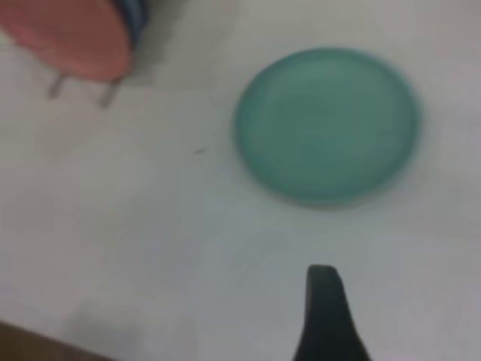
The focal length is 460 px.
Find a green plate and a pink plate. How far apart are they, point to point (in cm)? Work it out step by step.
Green plate: pixel (326, 129), depth: about 51.0 cm
Pink plate: pixel (79, 37), depth: about 55.1 cm
Difference in the image plane: about 31.0 cm
Depth difference = 55.1 - 51.0 = 4.1 cm
Distance = sqrt(difference in the image plane^2 + depth difference^2) = sqrt(31.0^2 + 4.1^2) = 31.3 cm
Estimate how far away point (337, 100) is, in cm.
52.5
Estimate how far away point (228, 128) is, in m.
0.544
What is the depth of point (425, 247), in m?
0.431
